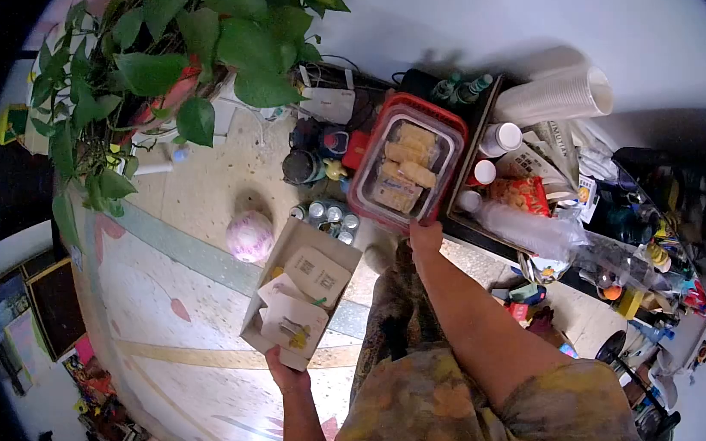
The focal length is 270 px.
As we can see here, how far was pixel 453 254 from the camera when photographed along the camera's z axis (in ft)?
3.553

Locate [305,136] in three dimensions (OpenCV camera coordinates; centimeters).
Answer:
(-17.4, -30.4, 91.6)

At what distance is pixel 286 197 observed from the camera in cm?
110.3

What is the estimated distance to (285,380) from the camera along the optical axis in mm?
374

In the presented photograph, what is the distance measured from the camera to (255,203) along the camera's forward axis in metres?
1.131

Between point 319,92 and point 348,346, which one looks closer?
point 319,92

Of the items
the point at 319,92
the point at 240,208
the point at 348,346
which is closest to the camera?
the point at 319,92

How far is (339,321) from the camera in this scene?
3.950 ft

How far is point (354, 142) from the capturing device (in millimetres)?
879

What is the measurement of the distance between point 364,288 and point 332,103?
0.816 m

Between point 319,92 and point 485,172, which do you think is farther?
point 319,92

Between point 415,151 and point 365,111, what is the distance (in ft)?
1.679

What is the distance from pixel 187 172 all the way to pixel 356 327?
3.832ft

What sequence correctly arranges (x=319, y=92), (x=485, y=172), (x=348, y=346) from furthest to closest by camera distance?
(x=348, y=346) → (x=319, y=92) → (x=485, y=172)

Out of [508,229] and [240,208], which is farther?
[240,208]

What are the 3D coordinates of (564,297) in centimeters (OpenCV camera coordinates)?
(120.0, 42.8, 110.2)

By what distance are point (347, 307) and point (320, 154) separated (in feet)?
2.323

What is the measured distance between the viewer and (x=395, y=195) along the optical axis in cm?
53.8

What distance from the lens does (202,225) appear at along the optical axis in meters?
1.172

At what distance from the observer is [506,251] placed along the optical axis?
25.45 inches

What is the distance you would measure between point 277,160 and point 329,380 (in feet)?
3.965

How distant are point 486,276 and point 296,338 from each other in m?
0.955

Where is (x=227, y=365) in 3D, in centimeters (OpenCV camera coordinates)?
(-86.8, 94.0, 143.2)
